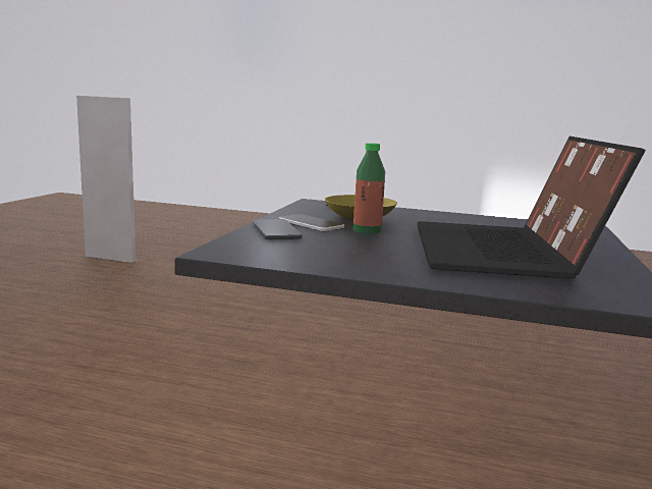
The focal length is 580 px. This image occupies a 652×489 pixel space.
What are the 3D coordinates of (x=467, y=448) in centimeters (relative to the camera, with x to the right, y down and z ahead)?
(50.6, 73.3, 208.0)

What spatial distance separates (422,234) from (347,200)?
1.034ft

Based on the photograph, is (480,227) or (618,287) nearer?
(618,287)

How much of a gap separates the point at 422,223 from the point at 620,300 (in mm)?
490

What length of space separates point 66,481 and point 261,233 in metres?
1.218

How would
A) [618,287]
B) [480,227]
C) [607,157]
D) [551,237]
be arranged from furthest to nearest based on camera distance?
[480,227] → [551,237] → [607,157] → [618,287]

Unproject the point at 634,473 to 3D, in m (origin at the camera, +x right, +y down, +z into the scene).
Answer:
(1.055, 0.783, 1.983)

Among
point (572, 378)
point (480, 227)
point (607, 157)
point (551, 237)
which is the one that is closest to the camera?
point (607, 157)

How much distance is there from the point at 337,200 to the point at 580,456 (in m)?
1.394

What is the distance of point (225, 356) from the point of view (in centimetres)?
273.1

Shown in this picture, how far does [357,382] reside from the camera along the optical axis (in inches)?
99.74

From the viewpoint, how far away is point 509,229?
124.2cm

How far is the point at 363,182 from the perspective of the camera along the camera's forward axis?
117.7 cm

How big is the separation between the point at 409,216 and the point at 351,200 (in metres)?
0.145

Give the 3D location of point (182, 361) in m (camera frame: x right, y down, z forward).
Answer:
(-0.657, 0.535, 2.658)

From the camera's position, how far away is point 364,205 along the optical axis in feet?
3.888

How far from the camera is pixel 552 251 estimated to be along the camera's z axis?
105.7cm

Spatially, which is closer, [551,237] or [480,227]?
[551,237]

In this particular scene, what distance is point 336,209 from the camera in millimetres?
1306

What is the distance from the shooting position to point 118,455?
1944mm

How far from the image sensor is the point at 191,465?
6.280 ft

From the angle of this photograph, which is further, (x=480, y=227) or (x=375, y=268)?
(x=480, y=227)

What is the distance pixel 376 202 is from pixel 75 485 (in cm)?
134.9
